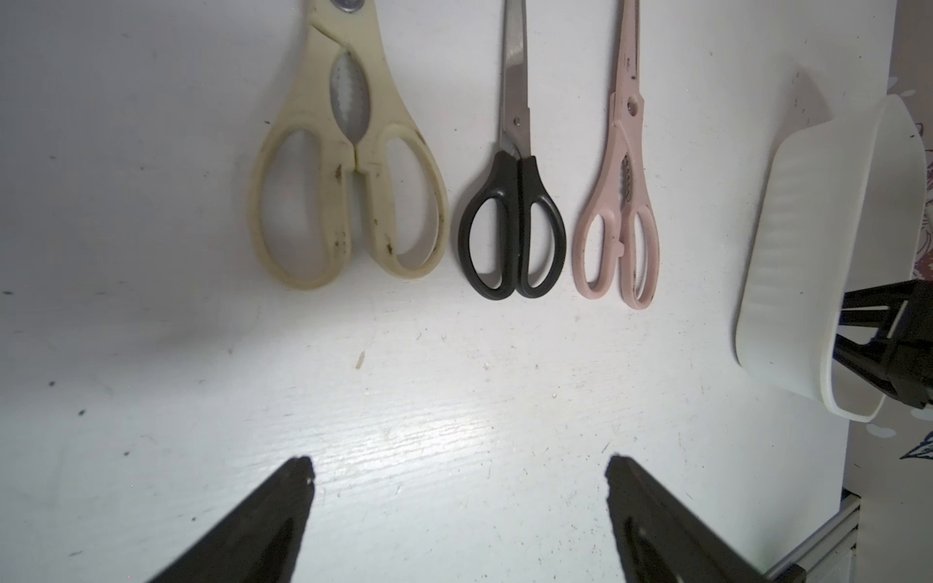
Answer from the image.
Q: Determine the left-right offset of the cream scissors seen at 341,21 from the fingertips.
A: left 0.047 meters
Q: How far must the jaws travel forward to reach the level of the cream scissors seen at 341,21?
A: roughly 0.098 meters
Q: pointing at the black scissors seen at 513,187: required horizontal and vertical move
A: right 0.027 meters, then up 0.053 meters
Q: hmm, the pink scissors seen at 620,201... left of my hand or right?
A: right
Q: How far to go forward till I'm level with the black scissors seen at 513,187?
A: roughly 0.114 meters
Q: How far ahead, along the approach direction, is the pink scissors seen at 620,201 from the gripper fingers?
A: roughly 0.159 meters
